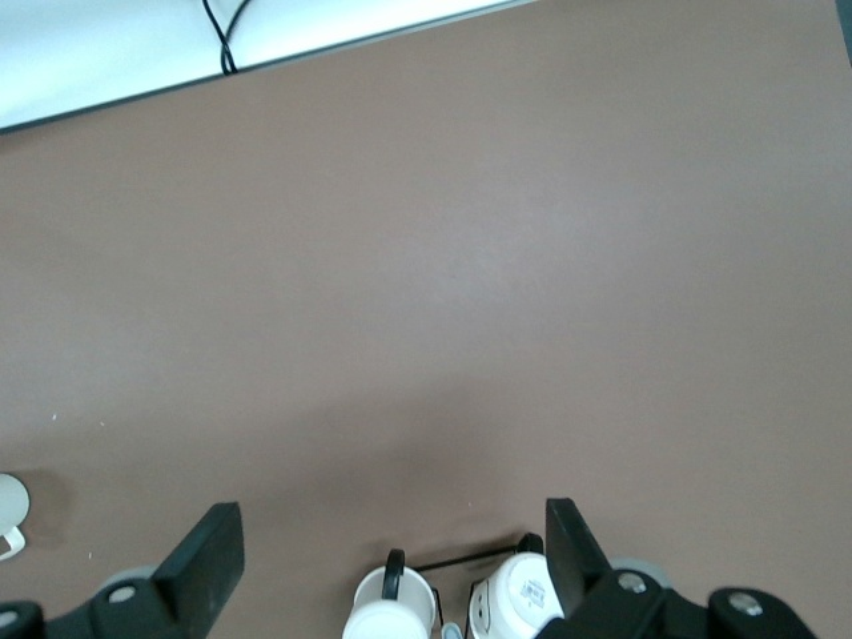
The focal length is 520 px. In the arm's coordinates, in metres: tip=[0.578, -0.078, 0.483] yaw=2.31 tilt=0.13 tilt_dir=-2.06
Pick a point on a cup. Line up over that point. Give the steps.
Cup: at (394, 599)
Spot straight below the gripper: (434, 370)
Error right in the image ≈ -0.040 m
Error up in the image ≈ -0.222 m
Image right, in the arm's axes = (cos(yaw), sin(yaw)) = (cos(2.31), sin(2.31)) = (-0.674, 0.739)
Image up, in the arm's axes = (-sin(yaw), cos(yaw)) = (-0.739, -0.674)
Move = error right * image right + error up * image up = -0.040 * (-0.674, 0.739) + (-0.222) * (-0.739, -0.674) = (0.191, 0.120) m
Goal = tip + move = (0.578, -0.078) + (0.191, 0.120) = (0.769, 0.042) m
Distance to move = sqrt(0.191^2 + 0.120^2) = 0.226 m
Lined up before moving (within 0.02 m)? 0.226 >= 0.02, so no
